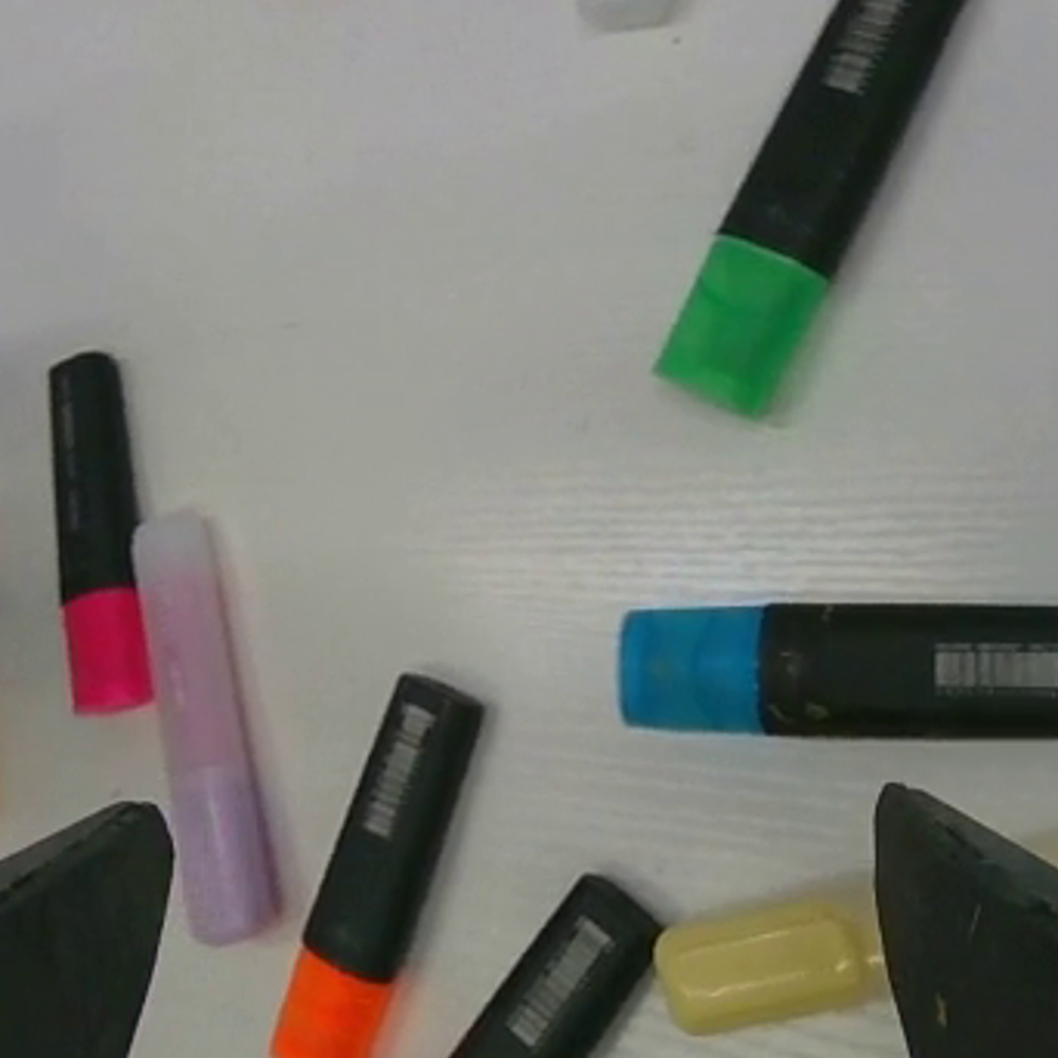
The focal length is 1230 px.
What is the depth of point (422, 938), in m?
0.31
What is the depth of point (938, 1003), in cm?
12.4
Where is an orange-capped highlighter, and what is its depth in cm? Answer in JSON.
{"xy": [375, 880], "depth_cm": 29.6}
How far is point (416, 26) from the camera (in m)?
0.31
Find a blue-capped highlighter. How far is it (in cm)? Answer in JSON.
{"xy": [886, 669], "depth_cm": 23.8}
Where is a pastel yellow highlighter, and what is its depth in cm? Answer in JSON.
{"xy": [787, 957], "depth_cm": 24.5}
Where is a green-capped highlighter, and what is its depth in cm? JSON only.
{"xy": [818, 162], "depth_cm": 24.7}
